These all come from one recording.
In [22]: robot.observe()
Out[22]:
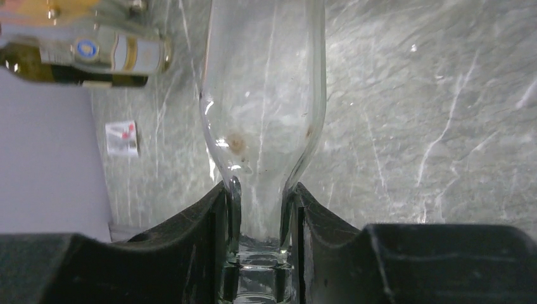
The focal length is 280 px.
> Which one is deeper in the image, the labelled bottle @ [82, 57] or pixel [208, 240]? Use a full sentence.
Of pixel [208, 240] and the labelled bottle @ [82, 57], the more remote from the camera is the labelled bottle @ [82, 57].
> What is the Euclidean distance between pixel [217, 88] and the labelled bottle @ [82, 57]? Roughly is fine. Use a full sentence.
The 3D distance between pixel [217, 88] and the labelled bottle @ [82, 57] comes to 42 centimeters.
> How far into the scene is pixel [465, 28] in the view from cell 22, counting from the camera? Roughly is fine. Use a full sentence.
Pixel [465, 28] in the view from cell 22 appears at a camera distance of 24 centimeters.
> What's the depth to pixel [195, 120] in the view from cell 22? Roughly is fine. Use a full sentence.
Along the camera's viewing axis, pixel [195, 120] in the view from cell 22 is 49 centimeters out.
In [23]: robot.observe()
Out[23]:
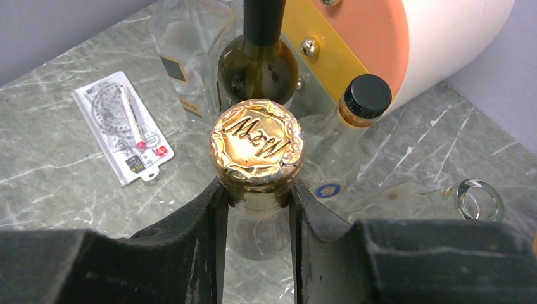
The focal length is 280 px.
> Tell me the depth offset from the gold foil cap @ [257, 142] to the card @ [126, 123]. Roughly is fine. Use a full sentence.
Relative to the gold foil cap @ [257, 142], the card @ [126, 123] is further back by 31 centimeters.
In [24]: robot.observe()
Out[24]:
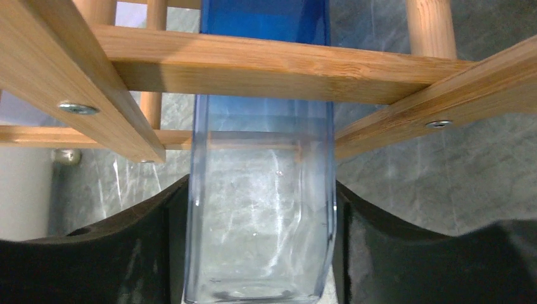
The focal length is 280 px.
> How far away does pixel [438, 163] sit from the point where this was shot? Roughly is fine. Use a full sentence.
The distance between the lens and pixel [438, 163] is 16 centimeters.
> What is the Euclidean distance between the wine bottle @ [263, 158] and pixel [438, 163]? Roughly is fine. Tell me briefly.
Straight-line distance, the wine bottle @ [263, 158] to pixel [438, 163]: 12 centimeters.
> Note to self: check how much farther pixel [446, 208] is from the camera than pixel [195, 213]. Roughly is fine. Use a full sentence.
From the viewpoint, pixel [446, 208] is farther than pixel [195, 213] by approximately 6 centimeters.
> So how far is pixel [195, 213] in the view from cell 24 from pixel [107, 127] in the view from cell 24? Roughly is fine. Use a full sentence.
The real-world distance between pixel [195, 213] in the view from cell 24 and pixel [107, 127] in the view from cell 24 is approximately 4 centimeters.
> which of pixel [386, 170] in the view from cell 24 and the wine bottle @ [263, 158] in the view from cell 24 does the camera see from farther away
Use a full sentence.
Between the wine bottle @ [263, 158] in the view from cell 24 and pixel [386, 170] in the view from cell 24, the one that lies farther from the camera is pixel [386, 170] in the view from cell 24.
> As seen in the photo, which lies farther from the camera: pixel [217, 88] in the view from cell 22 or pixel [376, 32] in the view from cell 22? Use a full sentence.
Between pixel [376, 32] in the view from cell 22 and pixel [217, 88] in the view from cell 22, the one that lies farther from the camera is pixel [376, 32] in the view from cell 22.
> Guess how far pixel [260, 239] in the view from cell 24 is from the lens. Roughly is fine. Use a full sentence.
Pixel [260, 239] in the view from cell 24 is at a depth of 10 centimeters.
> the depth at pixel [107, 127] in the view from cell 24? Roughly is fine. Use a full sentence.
From the lens, pixel [107, 127] in the view from cell 24 is about 9 centimeters away.
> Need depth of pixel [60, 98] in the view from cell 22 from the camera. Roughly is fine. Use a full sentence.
The camera is separated from pixel [60, 98] in the view from cell 22 by 76 centimeters.
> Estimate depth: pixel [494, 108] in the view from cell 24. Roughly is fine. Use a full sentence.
The distance from the camera to pixel [494, 108] in the view from cell 24 is 7 centimeters.
